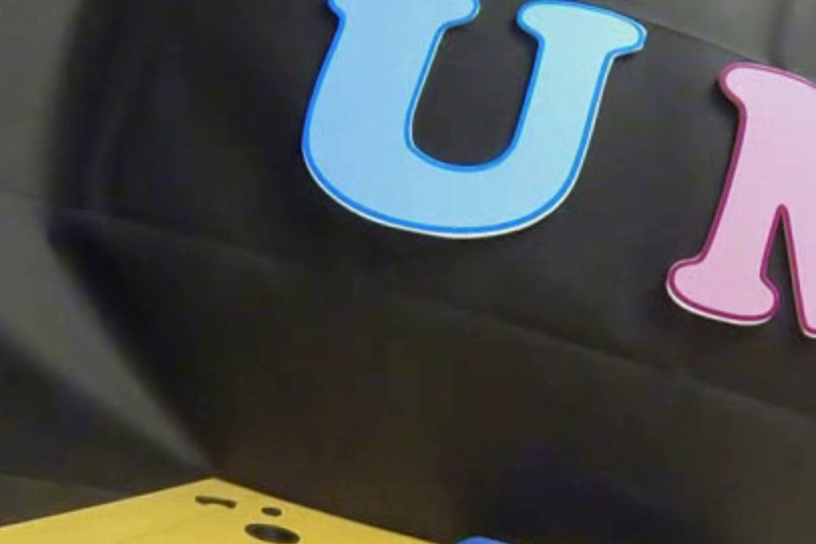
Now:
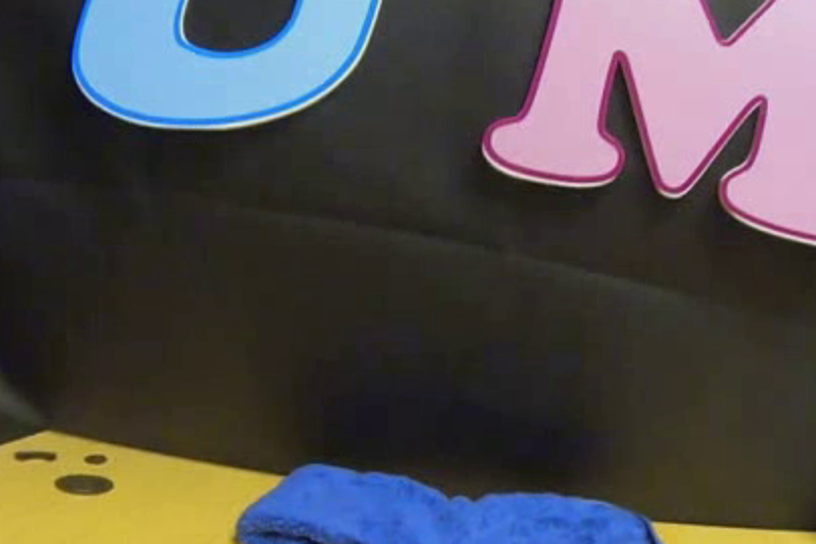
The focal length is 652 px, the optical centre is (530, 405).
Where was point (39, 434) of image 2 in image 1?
[209, 480]
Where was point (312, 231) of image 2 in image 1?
[512, 336]
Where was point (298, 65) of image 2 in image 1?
[517, 187]
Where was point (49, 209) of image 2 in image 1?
[259, 277]
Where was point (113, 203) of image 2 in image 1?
[326, 283]
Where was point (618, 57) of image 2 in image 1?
[780, 210]
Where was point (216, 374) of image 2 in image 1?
[404, 448]
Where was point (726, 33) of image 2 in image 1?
out of view
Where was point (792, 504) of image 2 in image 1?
out of view
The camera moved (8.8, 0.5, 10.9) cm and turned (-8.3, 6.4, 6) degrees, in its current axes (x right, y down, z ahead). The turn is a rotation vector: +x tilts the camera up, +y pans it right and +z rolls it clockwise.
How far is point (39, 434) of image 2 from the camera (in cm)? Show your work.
In image 1: (209, 480)
Lens distortion: too large to triangulate
Estimated depth ≈ 57.7 cm
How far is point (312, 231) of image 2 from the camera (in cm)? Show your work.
In image 1: (512, 336)
Lens distortion: too large to triangulate
Estimated depth ≈ 53.8 cm
